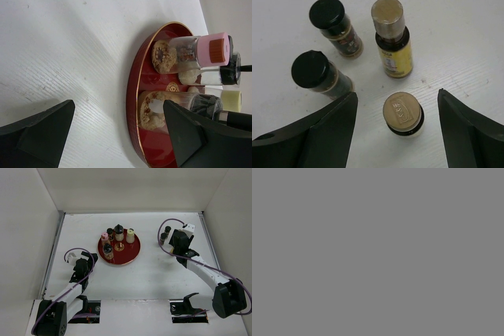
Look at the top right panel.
Of the black-capped jar seen at column 311, row 70 and the tan-capped bottle seen at column 403, row 112, the manipulator's fingertips sit nearer to the tan-capped bottle.
